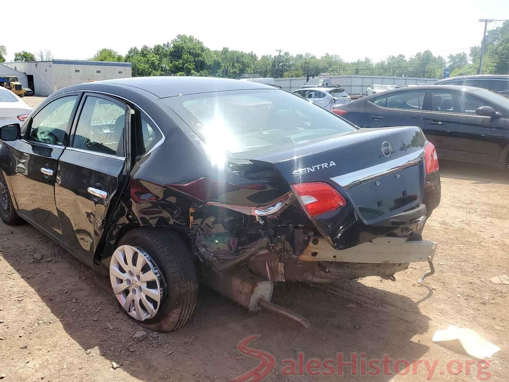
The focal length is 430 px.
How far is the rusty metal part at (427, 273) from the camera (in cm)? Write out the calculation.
Opposite edges: (431, 260), (420, 282)
Actual size ≈ 18.1 cm
Size in pixels = √((431 - 420)² + (282 - 260)²) = 25 px
Distance from the camera = focal length · actual size / size in pixels = 430 · 18.1 / 25 = 311.3 cm
